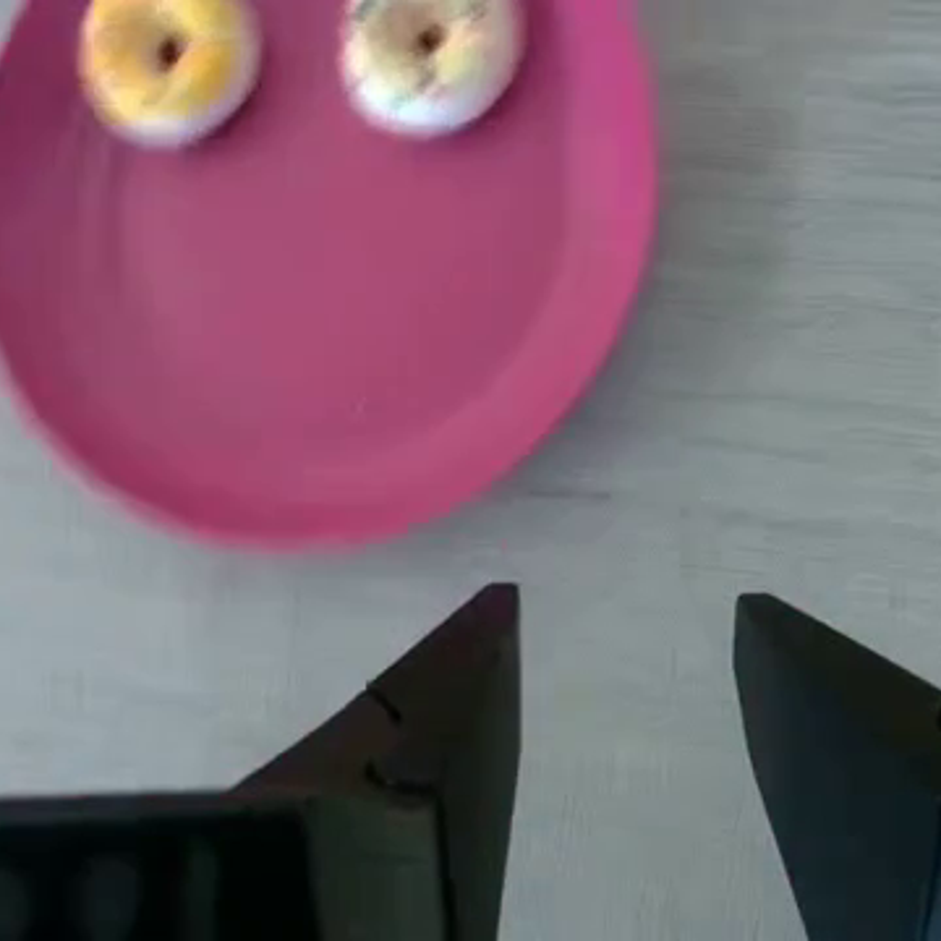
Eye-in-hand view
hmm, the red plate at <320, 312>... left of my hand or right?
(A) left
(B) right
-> (A) left
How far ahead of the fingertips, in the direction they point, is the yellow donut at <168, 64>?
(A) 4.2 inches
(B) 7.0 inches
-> (B) 7.0 inches
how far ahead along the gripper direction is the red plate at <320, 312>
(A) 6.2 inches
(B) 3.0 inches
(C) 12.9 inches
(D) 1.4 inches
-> (A) 6.2 inches
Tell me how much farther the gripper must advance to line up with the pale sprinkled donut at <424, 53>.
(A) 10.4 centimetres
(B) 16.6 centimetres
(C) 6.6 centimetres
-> (B) 16.6 centimetres
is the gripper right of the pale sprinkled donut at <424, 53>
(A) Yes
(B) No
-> (A) Yes
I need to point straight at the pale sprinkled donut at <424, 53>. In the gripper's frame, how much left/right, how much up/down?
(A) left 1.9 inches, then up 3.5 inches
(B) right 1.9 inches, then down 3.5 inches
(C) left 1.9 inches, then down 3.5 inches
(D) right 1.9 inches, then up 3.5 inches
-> (A) left 1.9 inches, then up 3.5 inches
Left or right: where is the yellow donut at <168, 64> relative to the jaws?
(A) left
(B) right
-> (A) left
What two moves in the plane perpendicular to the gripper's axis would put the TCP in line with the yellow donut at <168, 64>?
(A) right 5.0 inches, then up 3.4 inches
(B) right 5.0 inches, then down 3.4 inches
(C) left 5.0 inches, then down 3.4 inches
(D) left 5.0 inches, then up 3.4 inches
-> (D) left 5.0 inches, then up 3.4 inches
